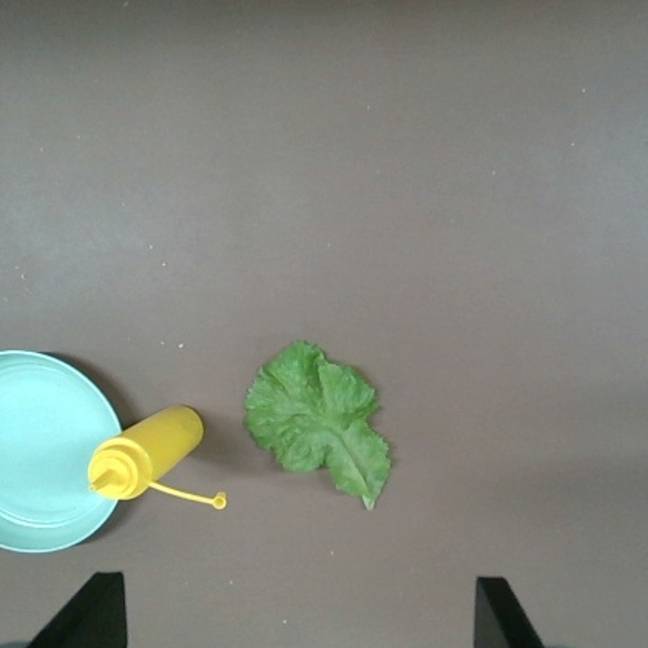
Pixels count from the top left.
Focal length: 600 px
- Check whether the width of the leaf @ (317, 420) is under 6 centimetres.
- No
